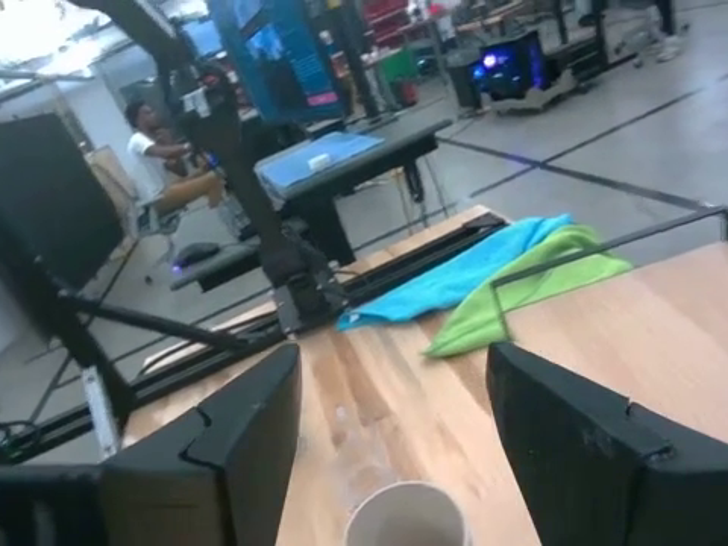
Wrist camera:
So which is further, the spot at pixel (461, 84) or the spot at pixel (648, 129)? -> spot at pixel (461, 84)
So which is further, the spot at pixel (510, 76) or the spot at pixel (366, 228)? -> spot at pixel (510, 76)
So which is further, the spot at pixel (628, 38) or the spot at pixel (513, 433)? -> spot at pixel (628, 38)
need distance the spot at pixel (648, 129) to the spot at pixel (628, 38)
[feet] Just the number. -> 6.7
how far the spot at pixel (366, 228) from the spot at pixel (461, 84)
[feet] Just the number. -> 9.1
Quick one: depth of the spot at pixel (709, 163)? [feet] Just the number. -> 8.9
